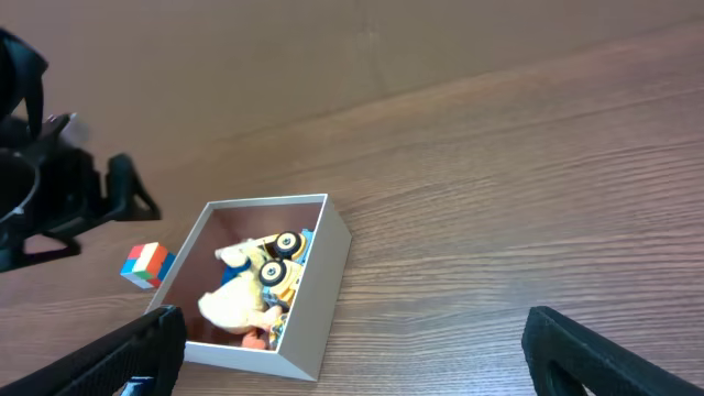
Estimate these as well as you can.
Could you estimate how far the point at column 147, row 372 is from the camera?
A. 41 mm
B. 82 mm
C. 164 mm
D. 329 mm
B
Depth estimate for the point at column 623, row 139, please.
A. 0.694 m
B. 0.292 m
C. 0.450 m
C
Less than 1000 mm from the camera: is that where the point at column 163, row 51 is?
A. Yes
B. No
A
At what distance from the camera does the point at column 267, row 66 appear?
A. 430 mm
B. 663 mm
B
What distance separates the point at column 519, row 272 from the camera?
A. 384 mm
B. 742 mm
A
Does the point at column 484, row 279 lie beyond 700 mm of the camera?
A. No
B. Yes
A
